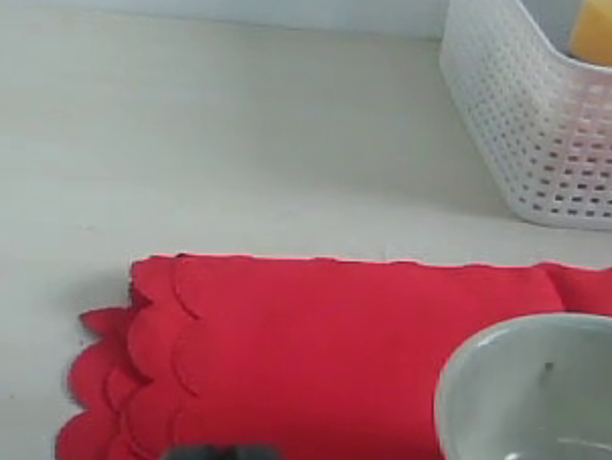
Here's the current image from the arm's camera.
Input: I want the one farther from the camera, the point at (173, 388) or the point at (311, 244).
(A) the point at (173, 388)
(B) the point at (311, 244)
Output: (B) the point at (311, 244)
Input: Say which is more distant from the camera: the point at (179, 161) or the point at (339, 448).
(A) the point at (179, 161)
(B) the point at (339, 448)
Output: (A) the point at (179, 161)
Input: Could you work out the distance between the point at (339, 448) and the point at (173, 388)?
(A) 2.5 inches
(B) 1.4 inches
Output: (A) 2.5 inches
Input: Which is the far one, the point at (278, 217) or the point at (327, 317)?
(A) the point at (278, 217)
(B) the point at (327, 317)
Output: (A) the point at (278, 217)
Input: Camera distance of the point at (499, 33)?
(A) 36.4 inches
(B) 62.5 inches
(C) 21.2 inches
(D) 12.3 inches
Output: (C) 21.2 inches
Input: How far do you reckon the point at (278, 217) is from the point at (327, 317)?
(A) 2.1 inches
(B) 3.4 inches
Output: (B) 3.4 inches
